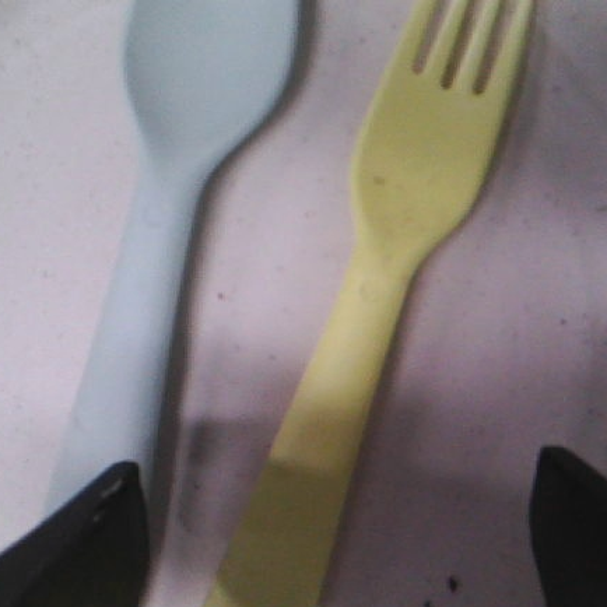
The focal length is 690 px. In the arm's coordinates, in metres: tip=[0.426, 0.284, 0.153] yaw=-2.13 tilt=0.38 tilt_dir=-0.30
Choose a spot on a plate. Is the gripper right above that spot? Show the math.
Plate: pixel (599, 315)
Spot straight below the gripper: (363, 477)
Gap right in the image ~ 0.047 m
Gap up in the image ~ 0.032 m
Image right, in the arm's axes = (cos(yaw), sin(yaw)) = (cos(-2.13), sin(-2.13)) = (-0.531, -0.848)
Image up, in the arm's axes = (-sin(yaw), cos(yaw)) = (0.848, -0.531)
Move = gap right * image right + gap up * image up = 0.047 * (-0.531, -0.848) + 0.032 * (0.848, -0.531) = (0.002, -0.057) m
New position = tip + move = (0.426, 0.284) + (0.002, -0.057) = (0.428, 0.227) m
Length of the move = sqrt(0.002**2 + (-0.057)**2) = 0.057 m
Lined up (within 0.02 m)? 0.057 >= 0.02, so no
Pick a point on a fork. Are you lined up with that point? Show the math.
Fork: pixel (428, 136)
Spot straight below the gripper: (363, 477)
Gap right in the image ~ 0.016 m
Gap up in the image ~ 0.068 m
Image right, in the arm's axes = (cos(yaw), sin(yaw)) = (cos(-2.13), sin(-2.13)) = (-0.531, -0.848)
Image up, in the arm's axes = (-sin(yaw), cos(yaw)) = (0.848, -0.531)
Move = gap right * image right + gap up * image up = 0.016 * (-0.531, -0.848) + 0.068 * (0.848, -0.531) = (0.049, -0.050) m
New position = tip + move = (0.426, 0.284) + (0.049, -0.050) = (0.475, 0.234) m
Length of the move = sqrt(0.049**2 + (-0.050)**2) = 0.070 m
Lined up (within 0.02 m)? 0.070 >= 0.02, so no
